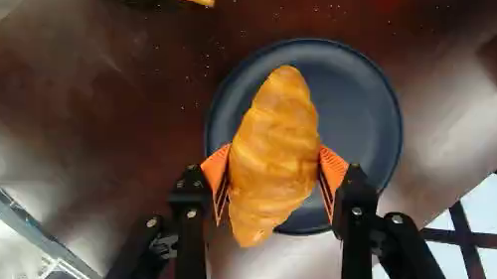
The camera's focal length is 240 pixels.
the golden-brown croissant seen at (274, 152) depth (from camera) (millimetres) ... 157
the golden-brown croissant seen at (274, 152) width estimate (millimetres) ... 61
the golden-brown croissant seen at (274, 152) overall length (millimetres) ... 113
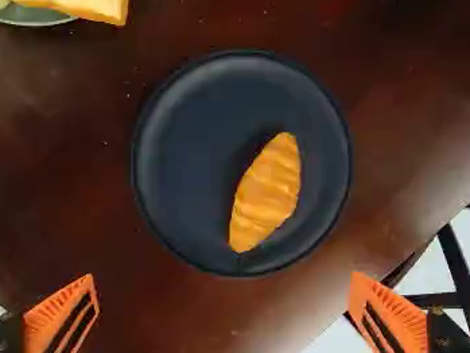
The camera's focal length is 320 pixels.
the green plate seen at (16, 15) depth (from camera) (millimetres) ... 330
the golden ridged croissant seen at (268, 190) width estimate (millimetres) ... 67
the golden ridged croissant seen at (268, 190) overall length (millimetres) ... 131
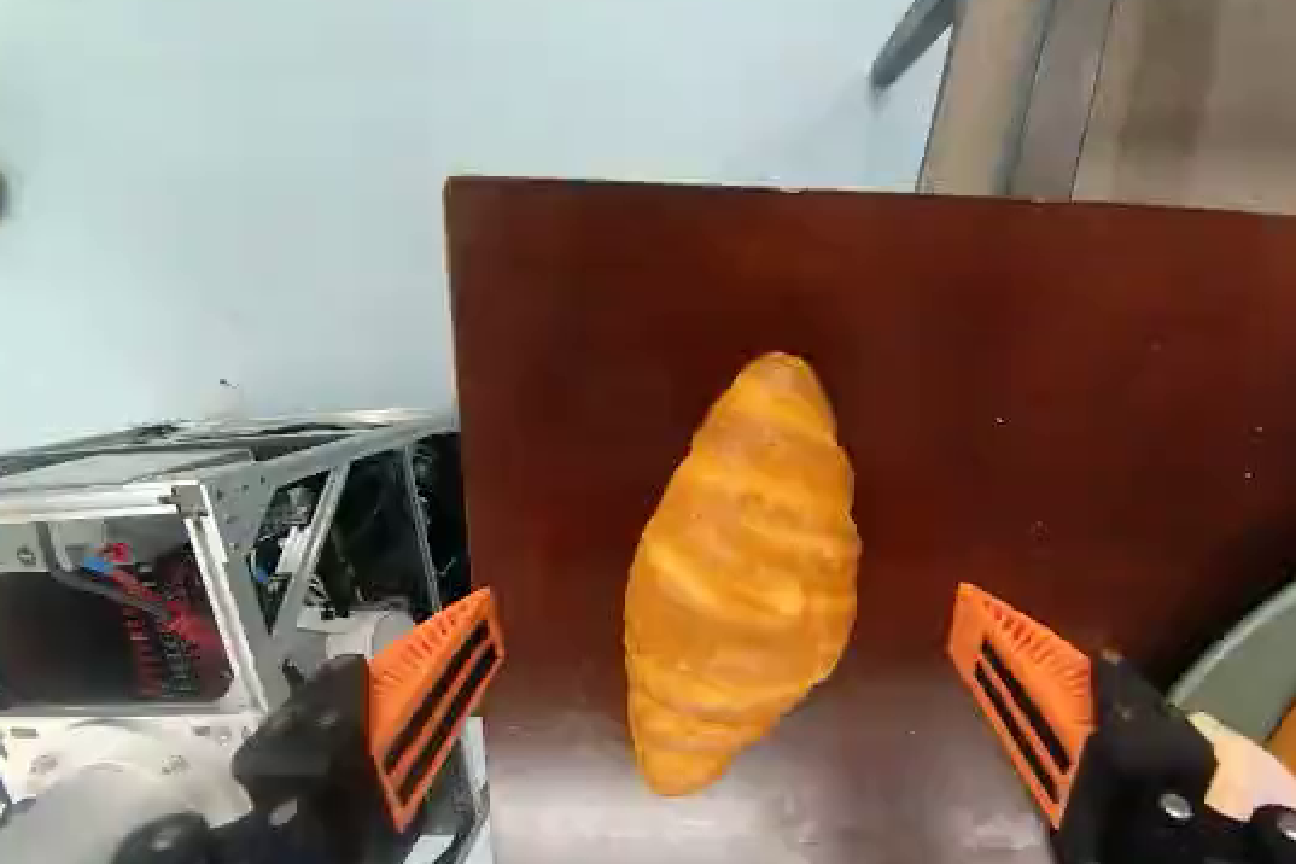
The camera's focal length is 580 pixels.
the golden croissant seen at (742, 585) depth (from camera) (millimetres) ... 152
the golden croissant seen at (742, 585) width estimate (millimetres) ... 64
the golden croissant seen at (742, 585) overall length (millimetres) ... 112
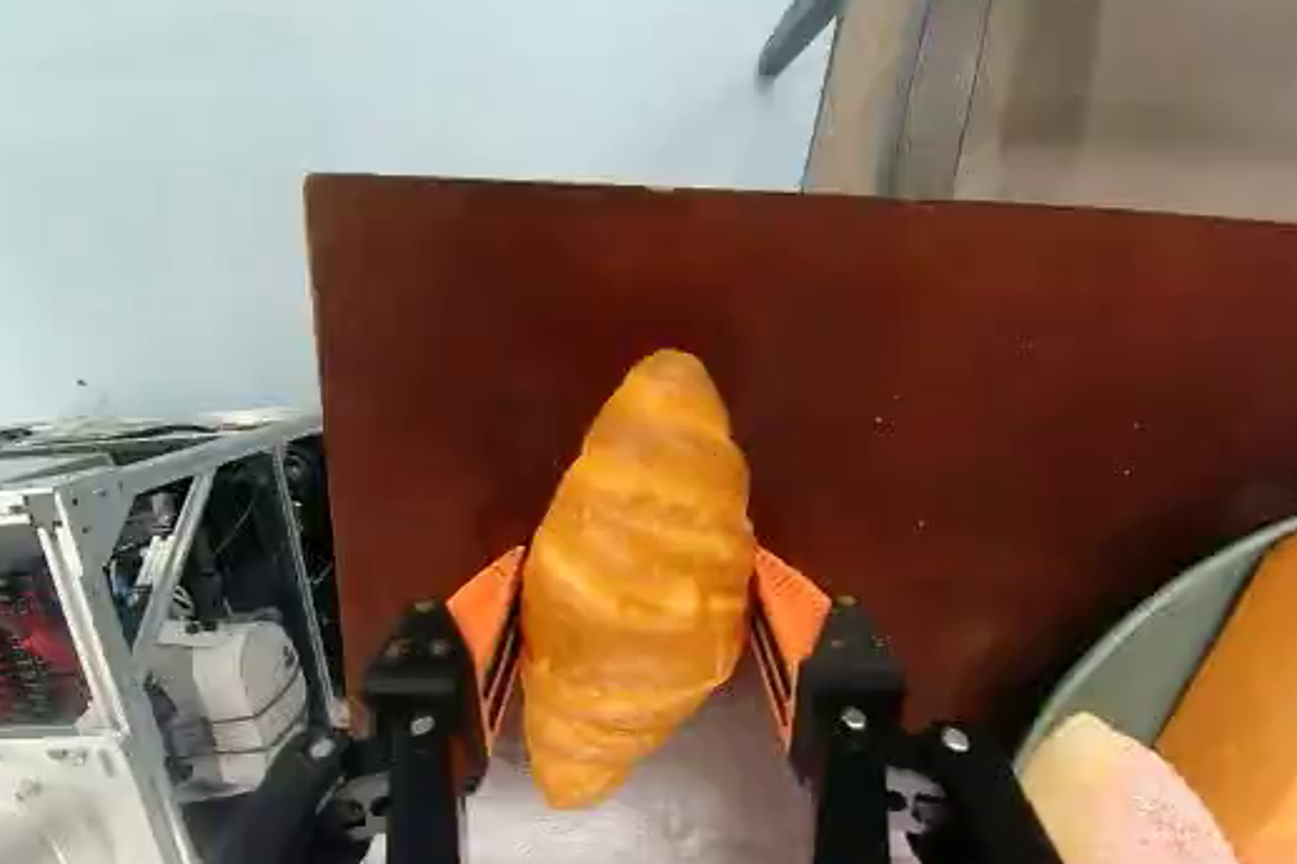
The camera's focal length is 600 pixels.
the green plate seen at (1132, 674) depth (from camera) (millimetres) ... 209
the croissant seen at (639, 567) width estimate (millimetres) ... 61
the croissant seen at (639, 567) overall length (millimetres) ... 113
